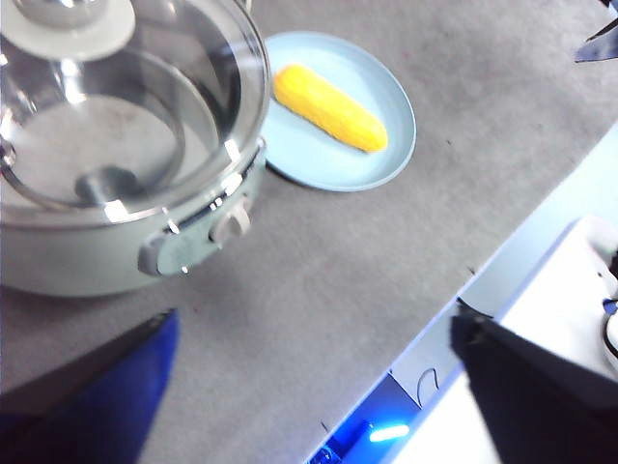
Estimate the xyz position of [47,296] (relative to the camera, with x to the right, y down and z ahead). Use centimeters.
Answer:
(-20.3, 4.8, 33.3)

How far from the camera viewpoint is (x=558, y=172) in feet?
1.799

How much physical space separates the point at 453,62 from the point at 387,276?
0.324 metres

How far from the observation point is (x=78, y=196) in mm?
327

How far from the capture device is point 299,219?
0.419 meters

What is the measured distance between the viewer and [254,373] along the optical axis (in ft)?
1.157

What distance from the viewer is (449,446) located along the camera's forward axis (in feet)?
0.288

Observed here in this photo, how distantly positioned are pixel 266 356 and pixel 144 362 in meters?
0.276

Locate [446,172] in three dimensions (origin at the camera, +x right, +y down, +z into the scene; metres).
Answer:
(0.147, -0.068, 0.496)

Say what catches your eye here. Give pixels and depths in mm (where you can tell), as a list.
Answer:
- yellow corn [328, 107]: 441 mm
- sage-green steamer [88, 255]: 251 mm
- light-blue plate [319, 159]: 449 mm
- clear glass lid [146, 116]

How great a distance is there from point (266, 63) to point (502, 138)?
354mm

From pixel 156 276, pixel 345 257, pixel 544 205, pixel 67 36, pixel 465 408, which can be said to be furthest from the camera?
pixel 544 205

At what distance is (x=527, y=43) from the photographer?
0.638 meters

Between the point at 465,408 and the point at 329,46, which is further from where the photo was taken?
the point at 329,46

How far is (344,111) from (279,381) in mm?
265

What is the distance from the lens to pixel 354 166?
0.459m

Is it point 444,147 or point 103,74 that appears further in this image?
point 444,147

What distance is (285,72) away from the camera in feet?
1.437
